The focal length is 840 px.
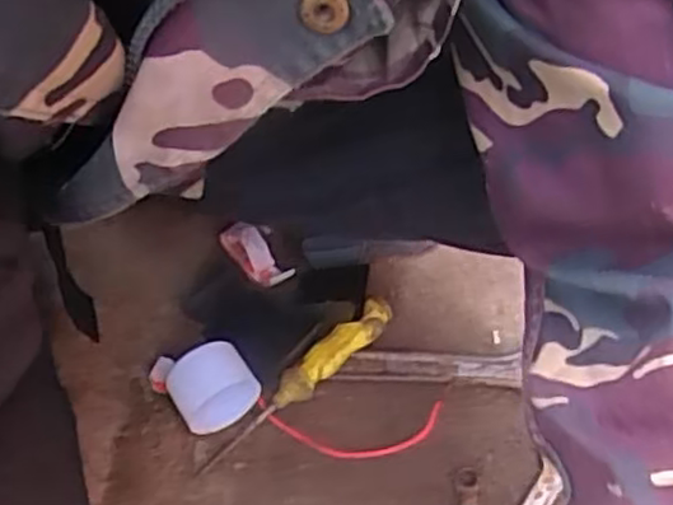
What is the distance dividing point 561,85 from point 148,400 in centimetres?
45.0

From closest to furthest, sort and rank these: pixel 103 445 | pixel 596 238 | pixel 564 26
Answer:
pixel 564 26 → pixel 596 238 → pixel 103 445

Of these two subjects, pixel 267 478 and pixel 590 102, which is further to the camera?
pixel 267 478

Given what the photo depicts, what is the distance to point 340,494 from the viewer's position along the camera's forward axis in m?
0.626

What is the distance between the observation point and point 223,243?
0.721m

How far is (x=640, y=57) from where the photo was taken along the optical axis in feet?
0.908

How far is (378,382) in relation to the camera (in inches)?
26.26

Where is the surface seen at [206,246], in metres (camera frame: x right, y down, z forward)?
(-0.110, -0.005, 0.719)

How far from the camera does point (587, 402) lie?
12.98 inches

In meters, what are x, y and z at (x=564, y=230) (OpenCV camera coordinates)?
(0.089, -0.008, 0.326)

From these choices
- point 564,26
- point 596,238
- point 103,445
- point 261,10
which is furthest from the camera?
point 103,445

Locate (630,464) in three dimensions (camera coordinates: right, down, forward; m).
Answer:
(0.104, 0.075, 0.297)

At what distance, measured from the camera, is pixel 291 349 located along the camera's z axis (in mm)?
655

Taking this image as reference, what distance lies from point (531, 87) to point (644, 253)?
0.262ft

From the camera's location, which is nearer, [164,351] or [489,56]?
[489,56]

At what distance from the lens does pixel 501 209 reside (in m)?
0.350

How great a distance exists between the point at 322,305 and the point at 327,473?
12.7cm

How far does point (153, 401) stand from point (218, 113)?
1.422 ft

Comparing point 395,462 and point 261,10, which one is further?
point 395,462

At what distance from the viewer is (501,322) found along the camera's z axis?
708 mm

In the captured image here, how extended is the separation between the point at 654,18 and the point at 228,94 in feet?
0.458

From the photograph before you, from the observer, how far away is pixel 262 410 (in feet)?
2.118

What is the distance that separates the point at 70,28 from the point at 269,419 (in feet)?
1.552
